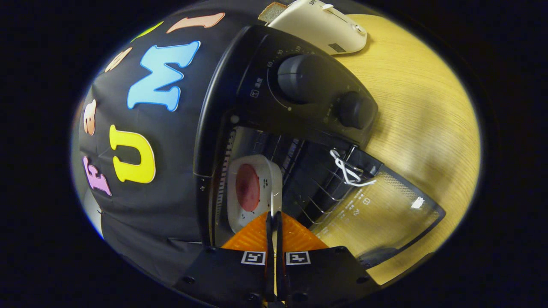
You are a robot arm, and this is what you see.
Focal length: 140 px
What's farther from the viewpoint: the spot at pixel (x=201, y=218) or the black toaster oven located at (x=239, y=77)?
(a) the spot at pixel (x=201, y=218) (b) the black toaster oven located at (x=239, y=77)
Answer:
a
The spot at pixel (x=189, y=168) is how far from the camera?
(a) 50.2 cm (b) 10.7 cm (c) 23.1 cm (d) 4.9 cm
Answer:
a
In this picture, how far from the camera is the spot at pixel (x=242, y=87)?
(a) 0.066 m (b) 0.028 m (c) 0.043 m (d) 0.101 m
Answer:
a
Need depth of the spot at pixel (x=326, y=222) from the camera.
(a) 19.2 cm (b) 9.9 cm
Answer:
a
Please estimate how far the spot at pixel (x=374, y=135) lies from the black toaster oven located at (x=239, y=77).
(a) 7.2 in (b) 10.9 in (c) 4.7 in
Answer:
a
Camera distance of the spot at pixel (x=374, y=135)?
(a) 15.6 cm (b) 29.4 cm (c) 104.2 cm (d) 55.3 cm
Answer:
a
